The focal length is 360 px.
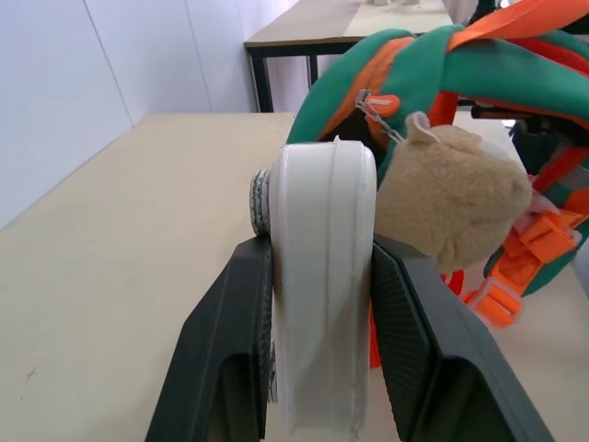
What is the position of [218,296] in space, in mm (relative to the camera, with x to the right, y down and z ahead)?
(-14, 14, 69)

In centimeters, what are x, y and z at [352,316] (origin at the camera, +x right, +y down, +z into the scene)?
(1.4, 2.2, 8.7)

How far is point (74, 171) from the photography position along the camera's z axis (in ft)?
1.994

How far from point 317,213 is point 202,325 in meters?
0.036

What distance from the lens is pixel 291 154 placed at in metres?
0.088

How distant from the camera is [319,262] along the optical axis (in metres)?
0.085

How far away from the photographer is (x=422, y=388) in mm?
60

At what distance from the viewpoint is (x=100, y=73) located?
631 mm

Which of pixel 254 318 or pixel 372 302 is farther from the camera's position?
pixel 372 302

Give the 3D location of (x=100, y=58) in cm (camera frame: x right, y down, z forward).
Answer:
(-33.8, -28.7, 62.6)

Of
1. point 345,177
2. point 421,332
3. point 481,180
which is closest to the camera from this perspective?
point 421,332

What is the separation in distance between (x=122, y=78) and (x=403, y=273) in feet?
2.513

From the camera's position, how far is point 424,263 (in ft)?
0.242

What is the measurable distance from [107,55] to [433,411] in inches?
29.89

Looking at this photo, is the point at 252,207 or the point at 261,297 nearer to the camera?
the point at 261,297

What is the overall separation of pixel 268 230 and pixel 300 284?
0.054 feet

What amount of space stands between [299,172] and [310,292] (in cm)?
2.8

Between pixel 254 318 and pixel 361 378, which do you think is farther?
pixel 361 378

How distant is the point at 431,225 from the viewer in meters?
0.135

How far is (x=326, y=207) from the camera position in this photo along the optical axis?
0.273 ft

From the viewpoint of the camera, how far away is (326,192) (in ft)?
0.274

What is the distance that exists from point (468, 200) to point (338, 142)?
0.067 metres

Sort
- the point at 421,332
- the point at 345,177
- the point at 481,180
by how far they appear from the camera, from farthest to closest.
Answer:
the point at 481,180, the point at 345,177, the point at 421,332
